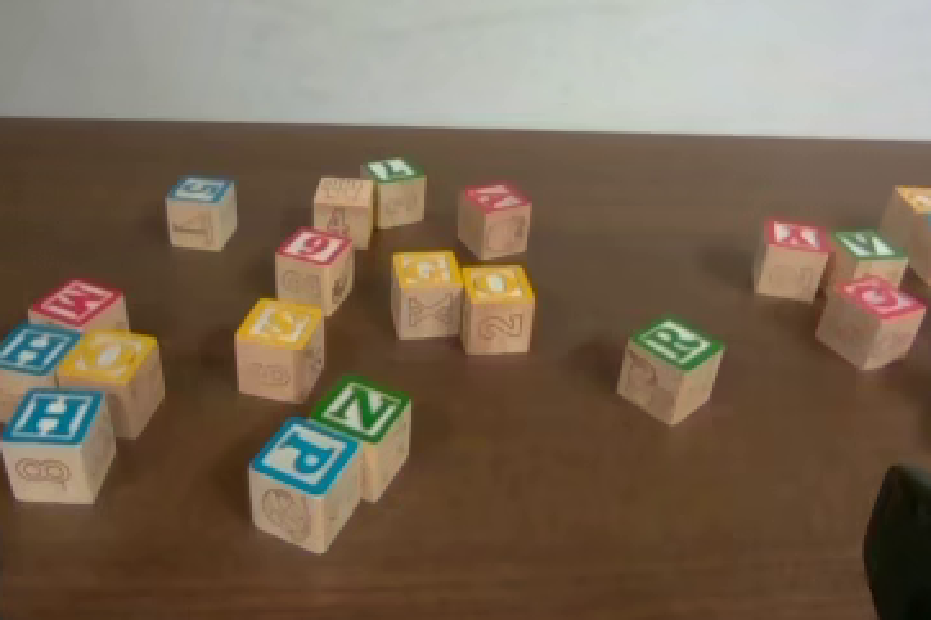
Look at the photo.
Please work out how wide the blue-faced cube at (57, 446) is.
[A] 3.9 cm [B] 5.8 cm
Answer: A
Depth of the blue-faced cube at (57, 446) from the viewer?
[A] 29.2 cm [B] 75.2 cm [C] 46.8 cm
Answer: A
